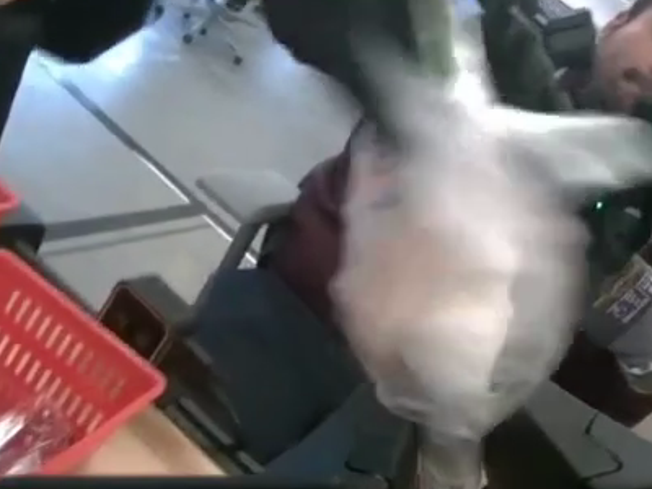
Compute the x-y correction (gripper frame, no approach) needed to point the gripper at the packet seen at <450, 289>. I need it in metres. Left 0.004 m / up 0.030 m
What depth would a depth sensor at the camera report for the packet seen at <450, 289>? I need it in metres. Around 0.069 m
